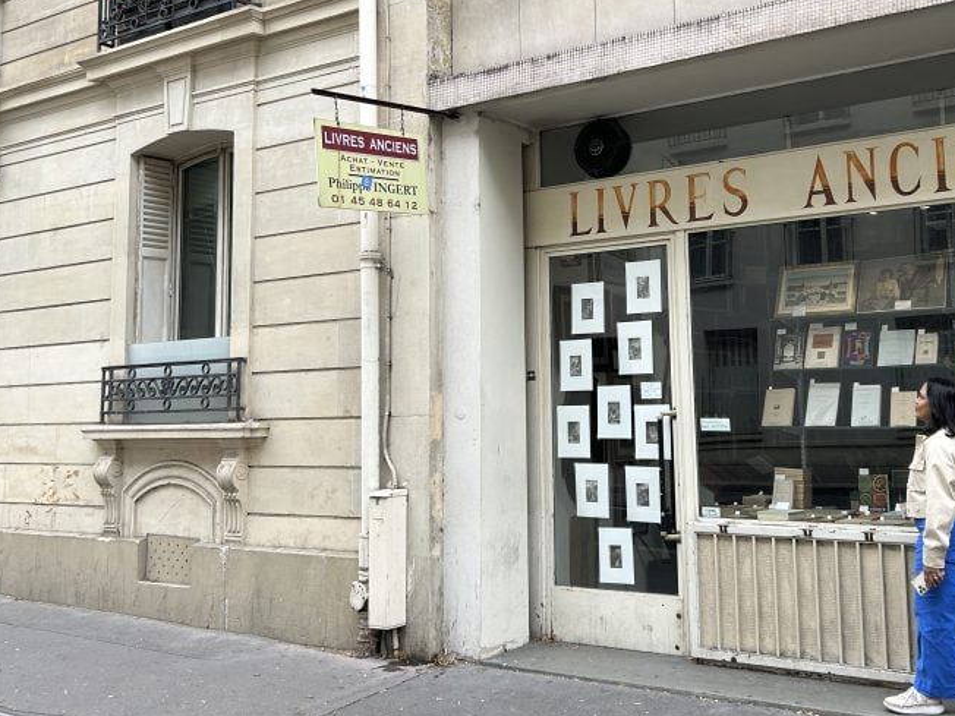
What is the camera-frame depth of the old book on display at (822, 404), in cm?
677.3
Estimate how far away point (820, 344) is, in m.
6.83
